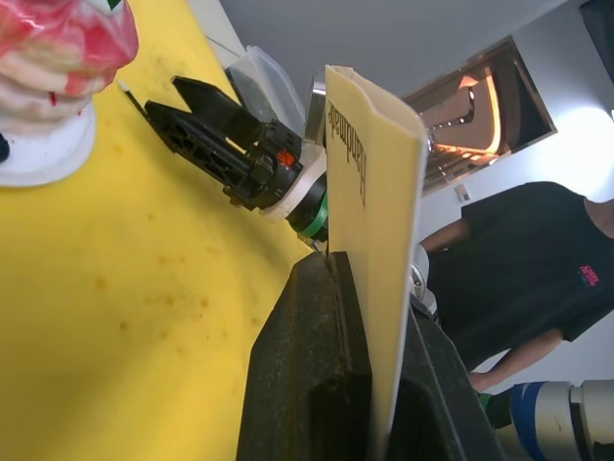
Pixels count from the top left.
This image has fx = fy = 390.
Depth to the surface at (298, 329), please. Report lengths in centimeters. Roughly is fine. 6cm
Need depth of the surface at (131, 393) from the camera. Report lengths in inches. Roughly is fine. 6in
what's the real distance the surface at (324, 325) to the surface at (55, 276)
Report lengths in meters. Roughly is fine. 0.13m
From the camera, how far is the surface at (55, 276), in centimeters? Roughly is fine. 15cm
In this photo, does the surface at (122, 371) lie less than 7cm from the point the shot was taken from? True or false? False
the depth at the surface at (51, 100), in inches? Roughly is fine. 6in
